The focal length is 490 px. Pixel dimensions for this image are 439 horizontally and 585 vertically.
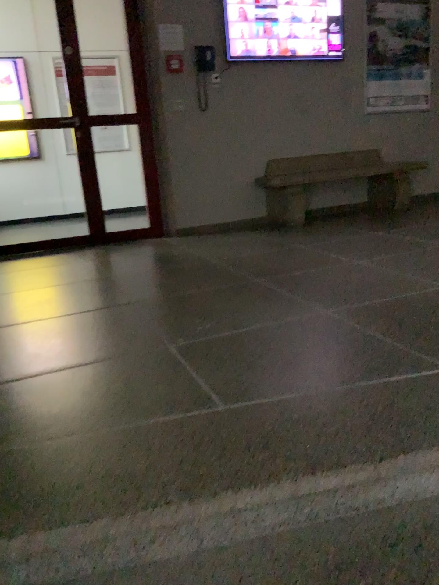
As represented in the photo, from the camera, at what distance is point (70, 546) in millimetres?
1033

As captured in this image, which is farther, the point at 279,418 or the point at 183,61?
the point at 183,61

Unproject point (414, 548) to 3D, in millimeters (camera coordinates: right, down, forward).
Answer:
(435, 585, 1089)

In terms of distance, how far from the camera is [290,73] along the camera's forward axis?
15.4ft

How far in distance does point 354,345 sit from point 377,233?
230 cm

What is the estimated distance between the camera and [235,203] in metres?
4.76

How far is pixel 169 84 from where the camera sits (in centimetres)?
431

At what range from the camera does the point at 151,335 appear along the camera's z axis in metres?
2.02

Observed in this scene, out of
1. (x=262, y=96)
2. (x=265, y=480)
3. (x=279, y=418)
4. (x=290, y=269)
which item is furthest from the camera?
(x=262, y=96)

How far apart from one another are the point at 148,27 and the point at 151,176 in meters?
1.22

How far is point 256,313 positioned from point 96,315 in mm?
771

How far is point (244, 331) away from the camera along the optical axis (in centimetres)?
199

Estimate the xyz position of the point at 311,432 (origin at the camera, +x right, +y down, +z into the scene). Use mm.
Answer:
(239, 377, 1262)

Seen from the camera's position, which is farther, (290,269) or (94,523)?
(290,269)

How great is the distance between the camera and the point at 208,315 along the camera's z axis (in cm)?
221

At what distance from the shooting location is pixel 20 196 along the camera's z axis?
4223 millimetres

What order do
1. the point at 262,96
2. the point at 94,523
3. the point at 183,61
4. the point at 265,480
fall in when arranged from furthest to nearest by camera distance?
1. the point at 262,96
2. the point at 183,61
3. the point at 265,480
4. the point at 94,523

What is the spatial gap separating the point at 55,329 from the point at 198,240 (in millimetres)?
2206

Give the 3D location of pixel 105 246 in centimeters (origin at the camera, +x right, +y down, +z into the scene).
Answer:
(-96, -33, 414)

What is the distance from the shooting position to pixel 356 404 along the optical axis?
1379 mm

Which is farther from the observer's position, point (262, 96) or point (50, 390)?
point (262, 96)

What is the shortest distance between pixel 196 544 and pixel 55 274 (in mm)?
2490

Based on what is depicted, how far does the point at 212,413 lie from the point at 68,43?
3658 millimetres
